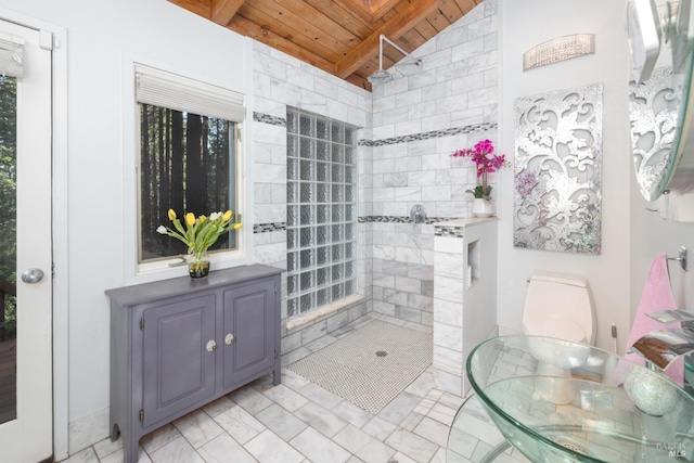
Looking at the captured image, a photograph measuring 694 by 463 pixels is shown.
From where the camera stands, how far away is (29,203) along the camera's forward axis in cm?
159

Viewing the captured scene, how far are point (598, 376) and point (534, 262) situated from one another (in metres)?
2.02

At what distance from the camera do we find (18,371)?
157 cm

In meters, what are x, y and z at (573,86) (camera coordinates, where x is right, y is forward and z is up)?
(1.83, 2.53, 1.17)

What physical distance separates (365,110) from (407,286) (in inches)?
83.4

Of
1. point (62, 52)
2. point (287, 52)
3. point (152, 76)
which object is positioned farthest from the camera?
point (287, 52)

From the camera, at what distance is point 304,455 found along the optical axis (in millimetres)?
1687

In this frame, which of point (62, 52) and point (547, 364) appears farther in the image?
point (62, 52)

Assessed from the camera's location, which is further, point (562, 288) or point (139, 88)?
point (562, 288)

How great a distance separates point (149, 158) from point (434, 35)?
2978mm

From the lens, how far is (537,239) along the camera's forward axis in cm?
269

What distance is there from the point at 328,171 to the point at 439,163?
3.87 ft

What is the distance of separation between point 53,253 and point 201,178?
96cm

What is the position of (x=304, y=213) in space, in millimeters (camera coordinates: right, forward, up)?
(-431, 3150, 186)

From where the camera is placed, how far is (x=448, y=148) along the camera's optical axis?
3.19 metres

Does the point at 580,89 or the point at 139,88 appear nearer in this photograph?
the point at 139,88

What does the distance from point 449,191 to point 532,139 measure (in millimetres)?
843

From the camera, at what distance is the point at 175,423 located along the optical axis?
1940 mm

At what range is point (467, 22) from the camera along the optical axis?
10.00 ft

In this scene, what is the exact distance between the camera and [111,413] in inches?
72.3

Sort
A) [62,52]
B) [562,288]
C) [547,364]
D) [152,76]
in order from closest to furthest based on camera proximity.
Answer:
[547,364] → [62,52] → [152,76] → [562,288]

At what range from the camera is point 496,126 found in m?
2.89

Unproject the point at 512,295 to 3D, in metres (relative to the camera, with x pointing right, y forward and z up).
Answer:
(1.51, 2.86, -0.59)
